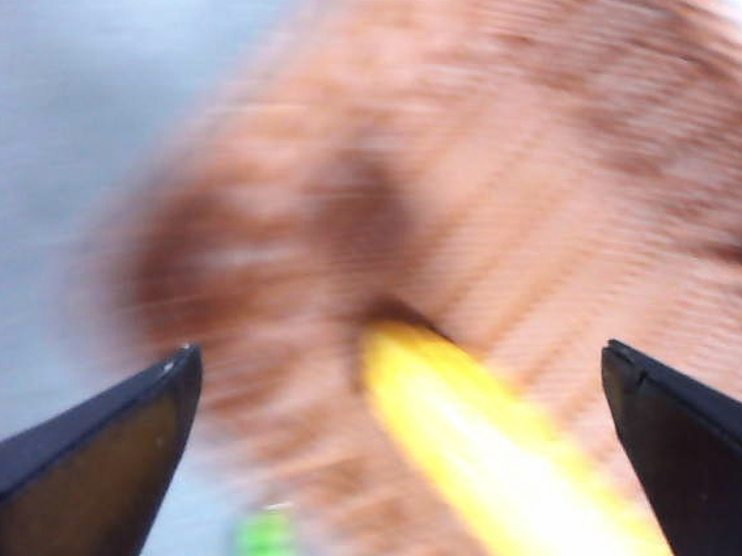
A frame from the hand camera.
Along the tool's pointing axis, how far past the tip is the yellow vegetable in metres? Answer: Around 0.069 m to go.
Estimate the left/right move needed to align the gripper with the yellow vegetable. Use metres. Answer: Close to 0.044 m right.
